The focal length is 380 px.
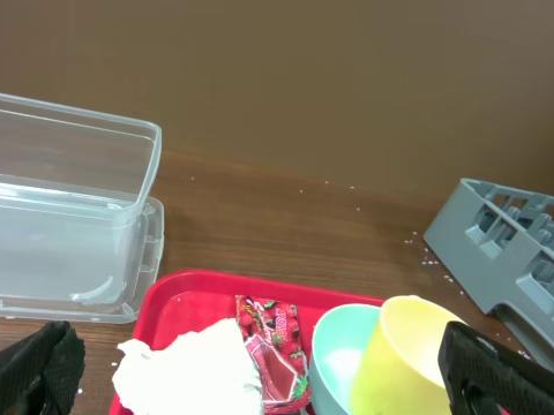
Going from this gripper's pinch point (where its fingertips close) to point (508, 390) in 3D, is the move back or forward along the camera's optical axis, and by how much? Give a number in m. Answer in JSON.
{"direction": "back", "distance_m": 0.024}

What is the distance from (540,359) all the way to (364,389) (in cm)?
25.2

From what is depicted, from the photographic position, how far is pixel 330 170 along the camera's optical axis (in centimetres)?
65.6

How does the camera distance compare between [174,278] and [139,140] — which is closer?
[174,278]

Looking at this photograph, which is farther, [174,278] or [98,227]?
[98,227]

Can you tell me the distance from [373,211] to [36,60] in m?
0.534

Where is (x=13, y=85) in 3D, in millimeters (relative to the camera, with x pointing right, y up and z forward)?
(-367, 170, 502)

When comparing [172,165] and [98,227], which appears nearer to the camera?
[98,227]

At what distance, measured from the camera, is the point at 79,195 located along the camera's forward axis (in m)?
0.411

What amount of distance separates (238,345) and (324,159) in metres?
0.411

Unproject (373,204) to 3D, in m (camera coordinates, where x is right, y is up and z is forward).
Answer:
(0.158, 0.005, 0.625)

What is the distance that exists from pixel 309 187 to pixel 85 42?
1.263 feet

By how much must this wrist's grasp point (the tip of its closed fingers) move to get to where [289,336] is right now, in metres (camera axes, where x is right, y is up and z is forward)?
(0.015, -0.078, 0.231)

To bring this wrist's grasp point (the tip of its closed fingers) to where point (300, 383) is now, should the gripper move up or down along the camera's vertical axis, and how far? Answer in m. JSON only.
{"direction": "down", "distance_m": 0.094}

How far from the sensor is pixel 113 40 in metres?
0.496

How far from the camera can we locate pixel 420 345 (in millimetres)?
268

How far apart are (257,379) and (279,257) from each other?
6.71 inches

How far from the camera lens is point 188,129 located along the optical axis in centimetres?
57.6

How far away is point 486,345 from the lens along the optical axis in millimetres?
79

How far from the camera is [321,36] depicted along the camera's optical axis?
54.0 cm

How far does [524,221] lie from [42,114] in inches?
26.25

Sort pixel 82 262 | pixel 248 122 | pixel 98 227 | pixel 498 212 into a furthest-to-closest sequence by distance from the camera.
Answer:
pixel 248 122 → pixel 498 212 → pixel 98 227 → pixel 82 262

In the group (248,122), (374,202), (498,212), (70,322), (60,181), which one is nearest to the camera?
(70,322)

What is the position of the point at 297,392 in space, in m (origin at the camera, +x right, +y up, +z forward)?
(0.014, -0.130, 0.263)

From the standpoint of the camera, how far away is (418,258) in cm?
51.2

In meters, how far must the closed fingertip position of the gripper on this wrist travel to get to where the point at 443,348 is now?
0.047

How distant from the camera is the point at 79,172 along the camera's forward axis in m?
0.414
